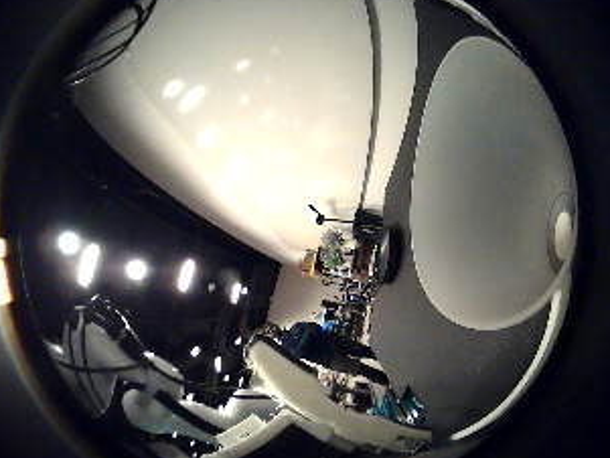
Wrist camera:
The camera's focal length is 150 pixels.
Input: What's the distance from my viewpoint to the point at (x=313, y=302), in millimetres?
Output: 6580 mm
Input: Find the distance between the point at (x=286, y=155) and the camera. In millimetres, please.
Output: 902 mm
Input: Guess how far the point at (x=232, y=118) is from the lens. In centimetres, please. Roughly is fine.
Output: 68 cm
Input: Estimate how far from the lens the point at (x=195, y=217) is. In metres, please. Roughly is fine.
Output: 2.68 m
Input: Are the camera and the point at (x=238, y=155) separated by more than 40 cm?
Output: yep
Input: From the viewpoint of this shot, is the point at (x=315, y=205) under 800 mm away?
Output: nope
